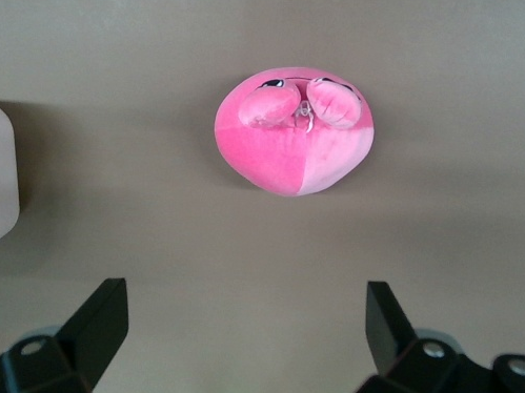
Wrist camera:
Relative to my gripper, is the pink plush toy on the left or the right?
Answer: right
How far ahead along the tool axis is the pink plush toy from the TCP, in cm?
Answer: 23.6
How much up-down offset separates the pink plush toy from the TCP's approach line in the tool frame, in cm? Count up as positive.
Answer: 4.9
